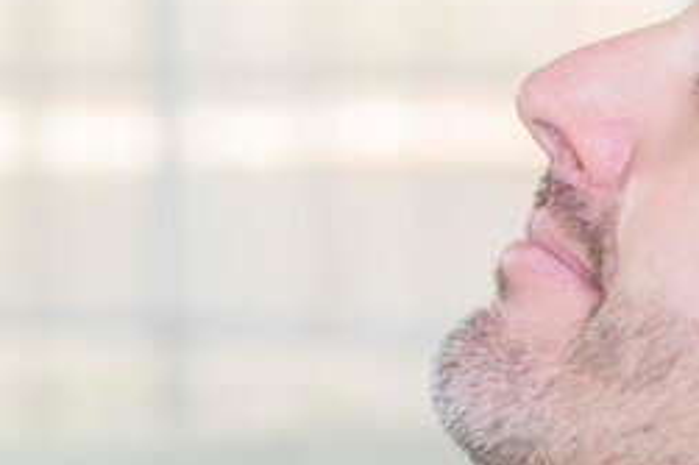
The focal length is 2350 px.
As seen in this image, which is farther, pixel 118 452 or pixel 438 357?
pixel 118 452

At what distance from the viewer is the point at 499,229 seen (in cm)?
539

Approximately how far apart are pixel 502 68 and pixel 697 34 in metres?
4.41

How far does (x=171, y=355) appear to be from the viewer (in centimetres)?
539

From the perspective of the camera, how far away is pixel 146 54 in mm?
5622

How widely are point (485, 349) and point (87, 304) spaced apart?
4.82 meters

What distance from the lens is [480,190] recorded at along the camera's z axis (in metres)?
5.40

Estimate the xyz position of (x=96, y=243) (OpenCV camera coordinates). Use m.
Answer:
(-0.62, 0.03, 5.73)

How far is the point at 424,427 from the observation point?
1.51 meters

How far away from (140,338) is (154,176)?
0.40m

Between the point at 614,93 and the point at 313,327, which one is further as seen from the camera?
the point at 313,327

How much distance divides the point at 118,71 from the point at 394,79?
0.70m

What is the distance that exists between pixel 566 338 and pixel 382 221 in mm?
4521

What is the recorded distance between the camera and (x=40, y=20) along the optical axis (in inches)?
226

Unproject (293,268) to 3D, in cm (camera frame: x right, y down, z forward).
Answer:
(-13, 9, 554)

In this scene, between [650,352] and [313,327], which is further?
[313,327]

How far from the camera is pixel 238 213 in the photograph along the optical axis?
557 cm

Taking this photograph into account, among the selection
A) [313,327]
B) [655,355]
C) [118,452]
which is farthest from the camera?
[313,327]

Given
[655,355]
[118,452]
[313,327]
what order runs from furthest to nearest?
[313,327]
[118,452]
[655,355]

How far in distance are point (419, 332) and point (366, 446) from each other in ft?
13.1

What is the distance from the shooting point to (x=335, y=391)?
16.1 ft

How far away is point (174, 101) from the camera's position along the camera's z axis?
18.4ft

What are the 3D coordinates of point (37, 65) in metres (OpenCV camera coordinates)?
(-0.77, -0.41, 5.77)
